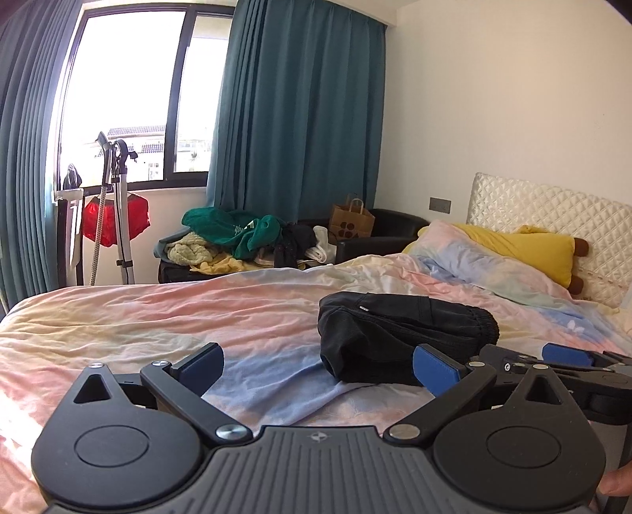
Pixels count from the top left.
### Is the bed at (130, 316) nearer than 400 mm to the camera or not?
No

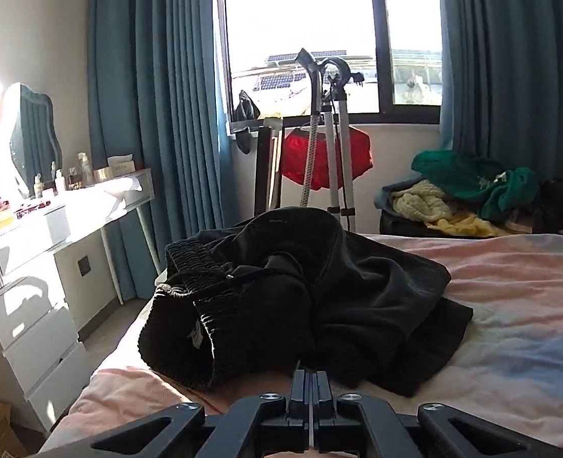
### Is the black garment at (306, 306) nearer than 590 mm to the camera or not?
Yes

